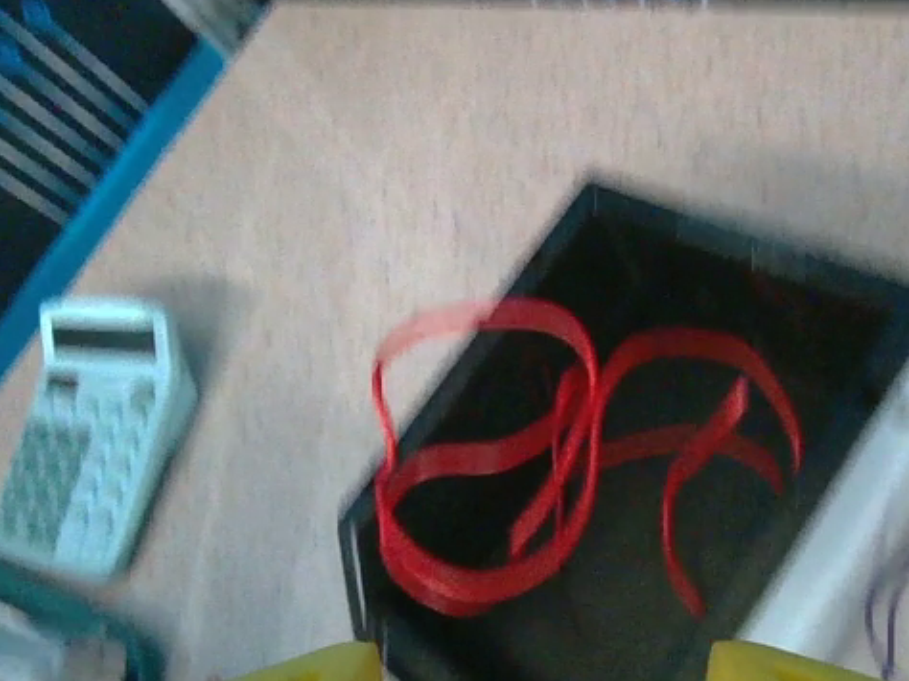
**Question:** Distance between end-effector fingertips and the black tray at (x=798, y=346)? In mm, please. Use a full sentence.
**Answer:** The gap from the gripper tips to the black tray at (x=798, y=346) is around 178 mm.

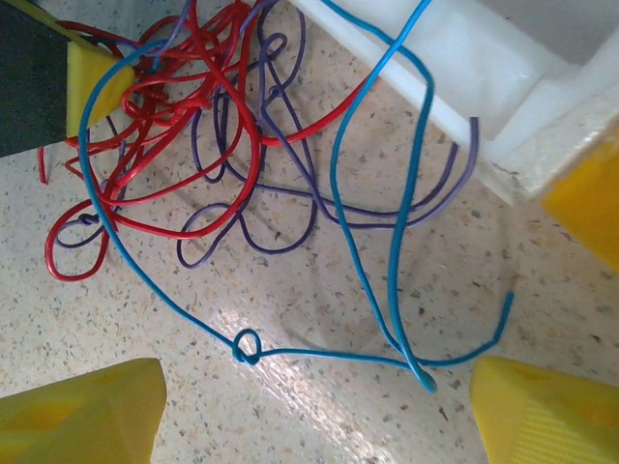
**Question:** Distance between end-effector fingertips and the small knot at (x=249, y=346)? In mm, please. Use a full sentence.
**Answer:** The gap from the gripper tips to the small knot at (x=249, y=346) is around 62 mm.

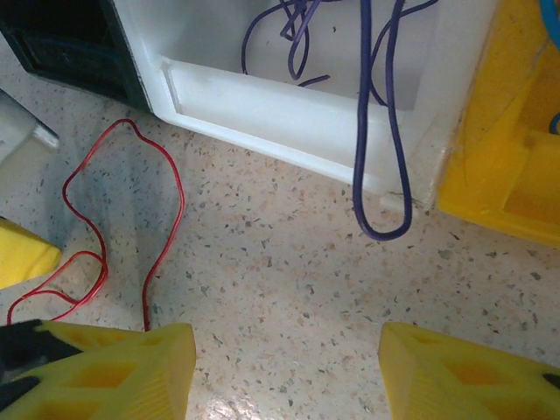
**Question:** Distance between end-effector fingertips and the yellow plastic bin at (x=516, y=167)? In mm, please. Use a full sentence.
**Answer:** The gap from the gripper tips to the yellow plastic bin at (x=516, y=167) is around 70 mm.

